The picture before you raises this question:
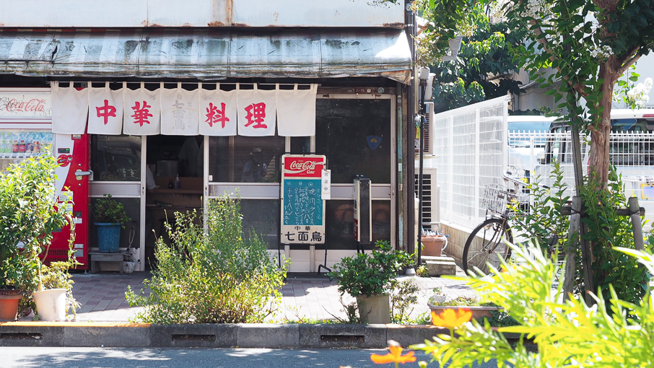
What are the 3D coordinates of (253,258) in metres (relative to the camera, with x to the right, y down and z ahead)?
(-0.79, 0.80, 8.04)

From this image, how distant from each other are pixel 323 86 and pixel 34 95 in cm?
452

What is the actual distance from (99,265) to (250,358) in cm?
546

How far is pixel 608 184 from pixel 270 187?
17.9 feet

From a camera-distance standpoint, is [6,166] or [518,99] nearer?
[6,166]

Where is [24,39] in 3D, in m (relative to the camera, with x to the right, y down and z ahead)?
(-4.61, -2.20, 11.22)

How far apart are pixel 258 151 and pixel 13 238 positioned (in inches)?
188

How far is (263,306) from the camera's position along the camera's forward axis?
27.1 feet

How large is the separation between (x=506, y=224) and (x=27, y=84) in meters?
7.80

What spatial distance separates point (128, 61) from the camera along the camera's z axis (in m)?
10.8

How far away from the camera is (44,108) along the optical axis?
11.5m

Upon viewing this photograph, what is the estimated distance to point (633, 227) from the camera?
771 centimetres

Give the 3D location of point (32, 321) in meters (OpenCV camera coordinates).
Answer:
(-3.23, 1.50, 8.15)

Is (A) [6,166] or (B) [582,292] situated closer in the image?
(B) [582,292]

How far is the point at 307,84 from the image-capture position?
11659mm

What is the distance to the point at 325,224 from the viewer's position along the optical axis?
11.9 meters

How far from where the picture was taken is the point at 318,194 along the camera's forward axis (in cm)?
1168

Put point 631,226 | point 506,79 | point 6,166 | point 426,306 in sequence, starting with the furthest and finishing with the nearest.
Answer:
point 506,79 → point 6,166 → point 426,306 → point 631,226

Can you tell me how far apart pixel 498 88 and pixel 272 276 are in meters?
20.8

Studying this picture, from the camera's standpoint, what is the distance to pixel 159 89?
1146cm

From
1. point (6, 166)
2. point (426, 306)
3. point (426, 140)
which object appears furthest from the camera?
point (426, 140)

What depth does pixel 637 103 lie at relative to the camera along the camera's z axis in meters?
11.7
